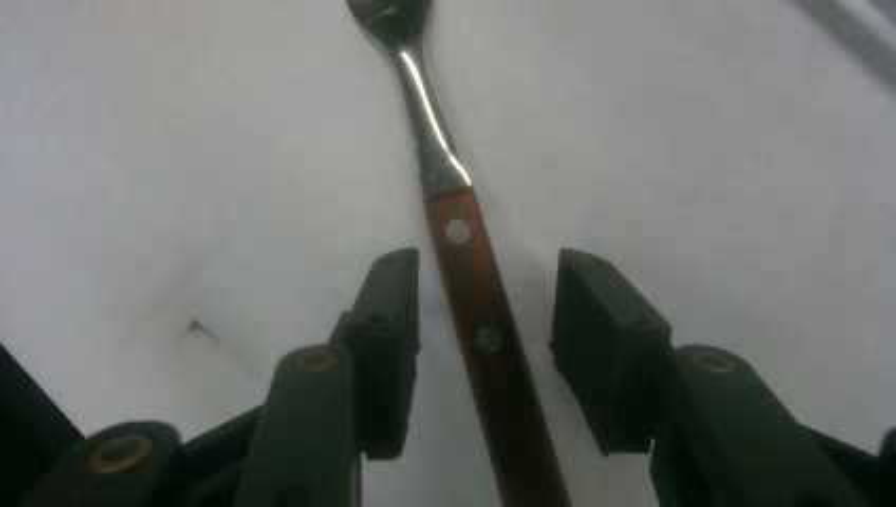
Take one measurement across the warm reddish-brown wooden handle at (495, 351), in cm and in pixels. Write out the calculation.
Physical span ≈ 1.2 cm
Edges: (465, 361), (517, 345)
Apparent span = √((517 - 465)² + (361 - 345)²) = 54 px
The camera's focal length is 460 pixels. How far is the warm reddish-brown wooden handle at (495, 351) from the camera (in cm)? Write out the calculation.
Distance from the camera = focal length · physical span / apparent span = 460 · 1.2 / 54 = 10.2 cm
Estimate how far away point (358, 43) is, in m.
0.124
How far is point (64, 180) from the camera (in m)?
0.130
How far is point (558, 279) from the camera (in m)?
0.094
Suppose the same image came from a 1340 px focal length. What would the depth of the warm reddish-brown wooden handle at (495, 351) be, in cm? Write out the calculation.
Distance from the camera = focal length · physical span / apparent span = 1340 · 1.2 / 54 = 29.8 cm
